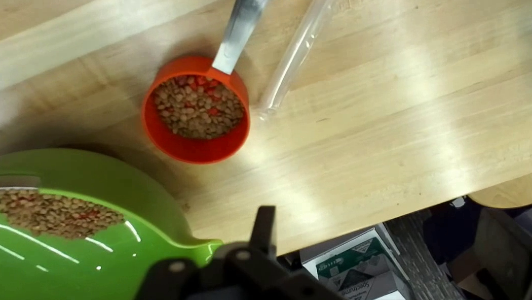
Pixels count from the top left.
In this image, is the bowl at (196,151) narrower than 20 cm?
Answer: yes
